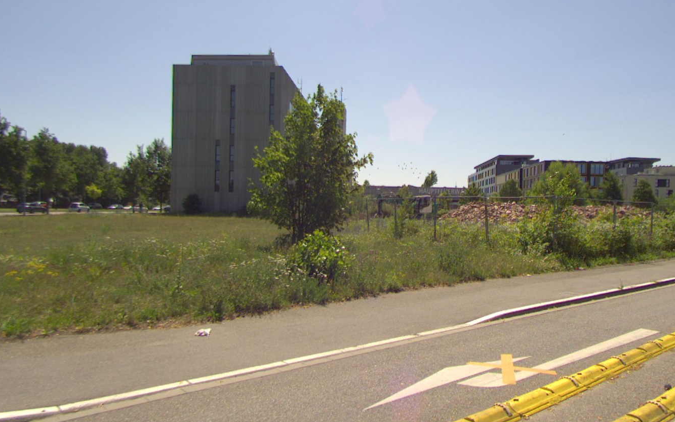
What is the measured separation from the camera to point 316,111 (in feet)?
53.5

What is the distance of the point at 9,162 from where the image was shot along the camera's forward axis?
176ft

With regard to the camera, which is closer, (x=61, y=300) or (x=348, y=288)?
(x=61, y=300)

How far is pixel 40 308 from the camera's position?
269 inches

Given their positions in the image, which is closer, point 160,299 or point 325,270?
point 160,299

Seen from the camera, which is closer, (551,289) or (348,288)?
(348,288)

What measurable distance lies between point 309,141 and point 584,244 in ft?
30.1

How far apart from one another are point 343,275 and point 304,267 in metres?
0.72

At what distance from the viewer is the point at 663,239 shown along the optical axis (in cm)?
1889

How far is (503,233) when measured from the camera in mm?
16411

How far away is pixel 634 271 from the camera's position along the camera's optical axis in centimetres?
1266

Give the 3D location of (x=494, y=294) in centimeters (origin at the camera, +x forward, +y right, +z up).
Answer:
(890, 285, -145)

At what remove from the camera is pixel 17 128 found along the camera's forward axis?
181ft

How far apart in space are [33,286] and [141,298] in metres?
1.53

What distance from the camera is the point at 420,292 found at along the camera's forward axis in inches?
359

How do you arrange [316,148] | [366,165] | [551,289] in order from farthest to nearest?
[316,148], [366,165], [551,289]

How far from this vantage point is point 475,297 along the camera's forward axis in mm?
8588

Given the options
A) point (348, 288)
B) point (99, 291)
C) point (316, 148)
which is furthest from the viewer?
point (316, 148)

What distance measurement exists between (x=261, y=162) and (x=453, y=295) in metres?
9.91

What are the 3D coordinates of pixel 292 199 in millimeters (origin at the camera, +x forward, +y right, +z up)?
(16778, -1457, 356)

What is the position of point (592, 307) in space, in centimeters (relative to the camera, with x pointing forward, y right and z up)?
(818, 430, -155)

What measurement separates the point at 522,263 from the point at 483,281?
7.63ft

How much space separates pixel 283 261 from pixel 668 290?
802 centimetres
